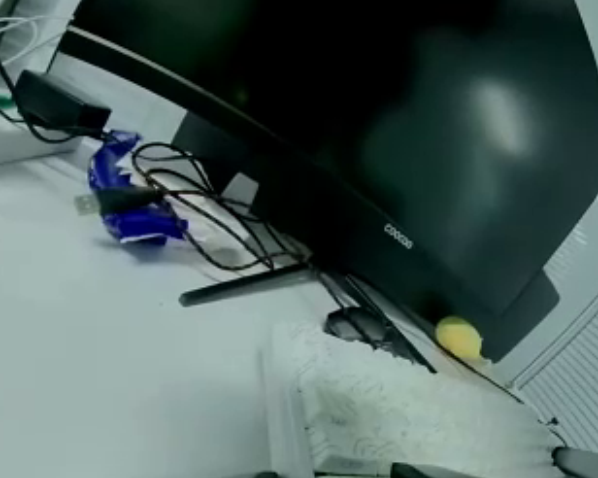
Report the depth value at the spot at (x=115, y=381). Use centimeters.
11.5 centimeters.
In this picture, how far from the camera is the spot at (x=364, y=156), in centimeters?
24.7 centimeters.
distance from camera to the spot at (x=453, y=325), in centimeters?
45.5 centimeters.
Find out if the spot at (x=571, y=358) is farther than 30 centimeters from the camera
Yes.
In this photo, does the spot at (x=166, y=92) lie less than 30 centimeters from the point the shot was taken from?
Yes.
